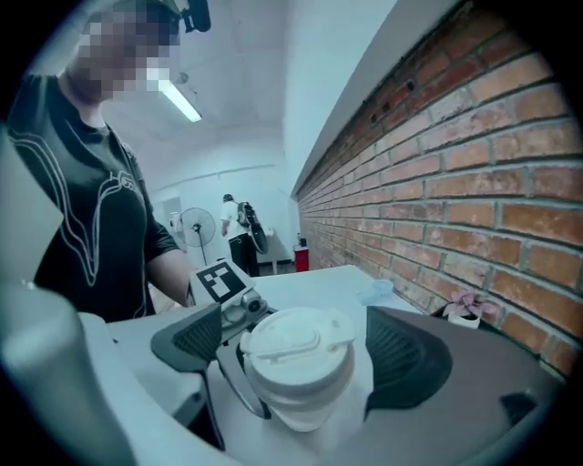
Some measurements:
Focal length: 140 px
Query: When you look at this picture and think about how far things are from the camera, which would you say is nearer, the surface at [384, 267] or the white screw lid at [296, 347]?
Result: white screw lid at [296, 347]
Query: Estimate the distance from the camera to the surface at [270, 225]. [mm] Just the number.
Result: 2798
Query: Is the surface at [322, 168] less than 2300 millimetres from the camera?
Result: yep
Query: Tell me: the surface at [348, 150] or the surface at [200, 126], which is nearer the camera?
Result: surface at [348, 150]
Query: Tell me the distance from the viewpoint to the surface at [359, 354]. [mm] Just the number.
Result: 216
